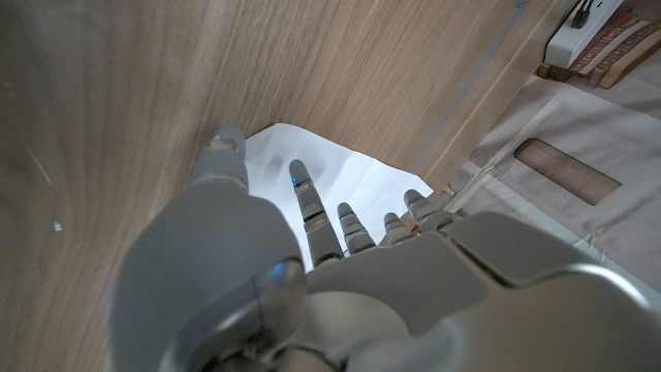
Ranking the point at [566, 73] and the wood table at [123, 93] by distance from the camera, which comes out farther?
The point at [566, 73] is further.
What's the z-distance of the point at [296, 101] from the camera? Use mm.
Looks like 194 mm.
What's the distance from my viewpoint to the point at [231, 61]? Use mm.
Looks like 148 mm.
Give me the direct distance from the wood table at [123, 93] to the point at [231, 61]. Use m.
~0.062 m
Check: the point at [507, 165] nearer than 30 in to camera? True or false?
True.
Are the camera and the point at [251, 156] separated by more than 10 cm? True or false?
True.
